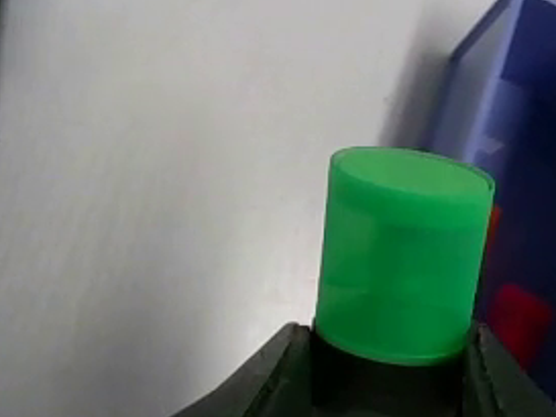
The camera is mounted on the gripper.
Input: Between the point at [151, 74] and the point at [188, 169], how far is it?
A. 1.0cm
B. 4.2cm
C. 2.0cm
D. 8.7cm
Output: B.
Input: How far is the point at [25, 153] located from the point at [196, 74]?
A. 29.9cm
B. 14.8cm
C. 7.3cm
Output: C.
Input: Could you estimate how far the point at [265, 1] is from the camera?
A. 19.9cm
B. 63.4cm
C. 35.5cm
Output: C.
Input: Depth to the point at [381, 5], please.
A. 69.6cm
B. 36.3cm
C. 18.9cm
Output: B.
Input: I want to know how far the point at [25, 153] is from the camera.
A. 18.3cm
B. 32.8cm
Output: B.
